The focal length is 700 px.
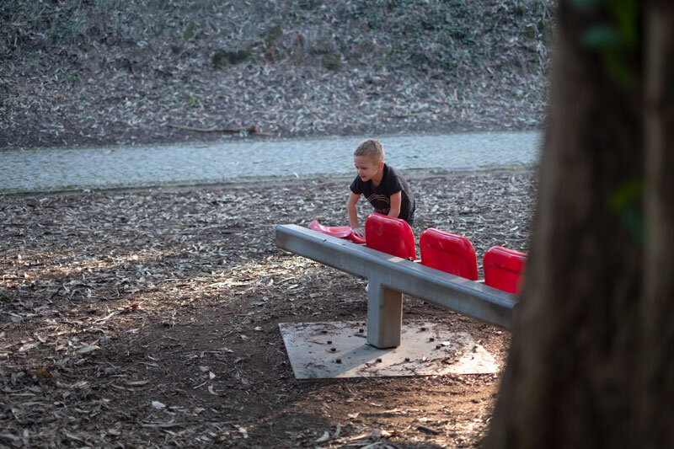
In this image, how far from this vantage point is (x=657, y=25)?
4.22 ft

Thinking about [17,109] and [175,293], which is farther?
[17,109]

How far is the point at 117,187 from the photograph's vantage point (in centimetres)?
885

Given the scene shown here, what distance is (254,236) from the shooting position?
686 centimetres

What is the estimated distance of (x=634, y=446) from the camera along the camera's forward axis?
56.0 inches

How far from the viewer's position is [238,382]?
387 cm

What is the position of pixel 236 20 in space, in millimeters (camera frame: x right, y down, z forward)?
(-2265, -4587, 15828)

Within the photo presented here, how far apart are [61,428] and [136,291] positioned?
211cm

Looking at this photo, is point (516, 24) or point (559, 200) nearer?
point (559, 200)

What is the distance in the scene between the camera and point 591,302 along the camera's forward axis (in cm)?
145

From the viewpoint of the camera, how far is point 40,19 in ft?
49.8

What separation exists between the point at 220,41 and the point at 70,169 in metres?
6.41

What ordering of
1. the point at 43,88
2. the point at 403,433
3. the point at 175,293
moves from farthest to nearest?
the point at 43,88, the point at 175,293, the point at 403,433

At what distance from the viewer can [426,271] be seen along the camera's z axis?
12.0 ft

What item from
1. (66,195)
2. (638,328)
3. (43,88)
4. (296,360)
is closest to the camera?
(638,328)

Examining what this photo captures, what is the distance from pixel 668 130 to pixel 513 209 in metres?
6.60

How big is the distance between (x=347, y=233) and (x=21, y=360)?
2150 millimetres

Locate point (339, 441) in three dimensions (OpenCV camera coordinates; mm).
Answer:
(10, 986, 3191)

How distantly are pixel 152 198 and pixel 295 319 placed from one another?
4.12m

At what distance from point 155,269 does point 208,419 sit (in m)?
2.64

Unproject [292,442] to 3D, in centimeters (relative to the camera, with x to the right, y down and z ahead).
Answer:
(-20, 99, 320)

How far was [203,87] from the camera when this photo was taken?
1405 centimetres

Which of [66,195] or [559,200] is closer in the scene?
[559,200]
